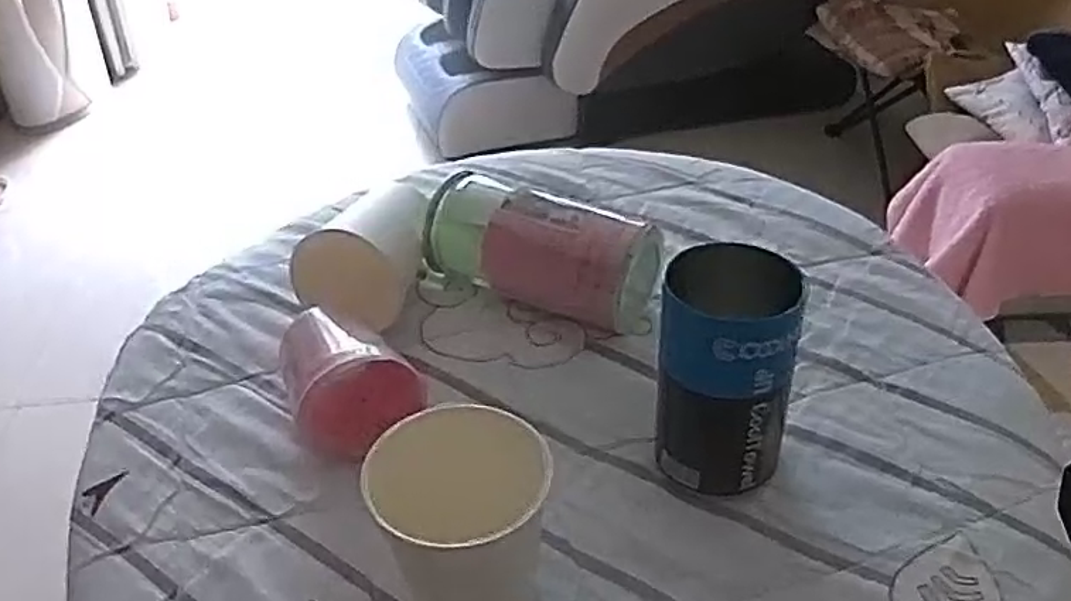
[request] Judging by the image, how wide do you think the blue can at pixel (722,364) is in metres?
[reply] about 0.059 m
[request] Sanity check: how long is the blue can at pixel (722,364) really in metres?
[reply] about 0.119 m
[request] Which of the blue can at pixel (722,364) and the pink blanket at pixel (1005,222) is the camera farther from?
[reply] the pink blanket
[request] depth of the pink cup at pixel (352,389)
In metres, please.
[reply] about 0.417 m
[request] From where this photo was taken, how far away is the white paper cup at pixel (456,484) in metres?
[reply] about 0.355 m
